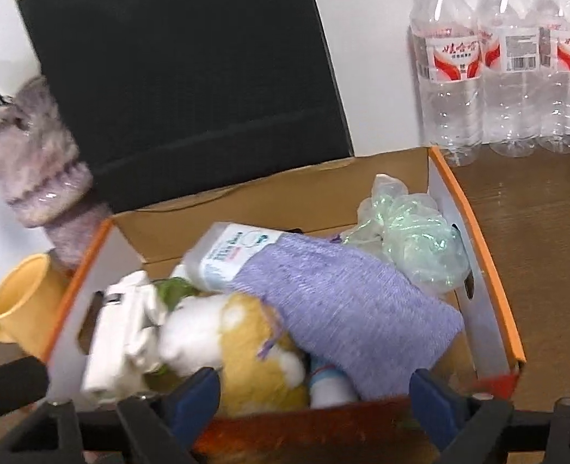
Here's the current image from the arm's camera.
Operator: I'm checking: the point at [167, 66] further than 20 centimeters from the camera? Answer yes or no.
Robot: Yes
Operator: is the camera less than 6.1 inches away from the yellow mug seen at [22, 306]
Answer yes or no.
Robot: No
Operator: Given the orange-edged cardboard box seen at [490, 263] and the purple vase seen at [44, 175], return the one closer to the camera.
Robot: The orange-edged cardboard box
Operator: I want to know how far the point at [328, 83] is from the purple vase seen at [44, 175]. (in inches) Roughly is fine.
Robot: 12 inches
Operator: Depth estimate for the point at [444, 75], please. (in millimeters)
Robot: 349 millimeters
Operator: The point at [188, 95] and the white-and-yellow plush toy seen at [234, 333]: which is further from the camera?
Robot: The point at [188, 95]
